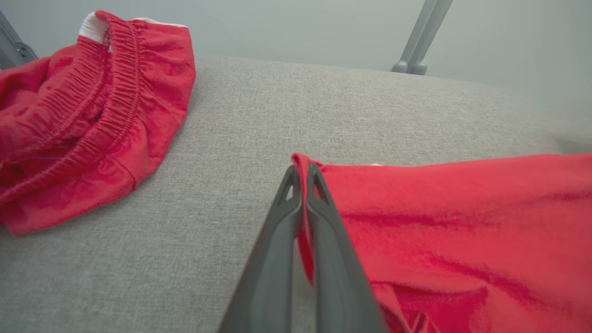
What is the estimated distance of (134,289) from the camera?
0.355 ft

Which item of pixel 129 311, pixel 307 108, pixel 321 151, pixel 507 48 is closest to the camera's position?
pixel 129 311

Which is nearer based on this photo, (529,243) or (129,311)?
(129,311)

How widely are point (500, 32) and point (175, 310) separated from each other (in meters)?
0.851

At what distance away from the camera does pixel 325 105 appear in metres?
0.216

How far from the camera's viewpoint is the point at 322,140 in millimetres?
183

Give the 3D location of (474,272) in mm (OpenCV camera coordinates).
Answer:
(99, 62, 121)

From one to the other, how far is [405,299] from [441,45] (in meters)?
0.677

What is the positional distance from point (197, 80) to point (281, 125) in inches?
4.21

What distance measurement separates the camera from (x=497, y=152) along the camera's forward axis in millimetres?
193

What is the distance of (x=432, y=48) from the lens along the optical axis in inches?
22.88

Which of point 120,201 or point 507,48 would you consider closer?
point 120,201

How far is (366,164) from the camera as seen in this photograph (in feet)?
0.561

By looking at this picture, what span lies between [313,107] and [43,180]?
0.188m

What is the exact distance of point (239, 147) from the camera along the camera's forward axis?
0.171 metres

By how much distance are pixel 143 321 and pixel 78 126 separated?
0.104 meters

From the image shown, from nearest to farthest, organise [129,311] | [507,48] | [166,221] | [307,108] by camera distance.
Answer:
[129,311], [166,221], [307,108], [507,48]

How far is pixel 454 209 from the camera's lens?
13.8 centimetres

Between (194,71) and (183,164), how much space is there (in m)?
0.083

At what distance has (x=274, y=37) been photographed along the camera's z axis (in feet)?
1.754

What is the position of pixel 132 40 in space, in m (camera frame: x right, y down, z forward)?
(-0.107, -0.079, 0.145)

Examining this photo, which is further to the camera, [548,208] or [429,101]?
[429,101]

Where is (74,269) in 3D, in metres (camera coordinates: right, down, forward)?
(-0.114, 0.057, 0.110)
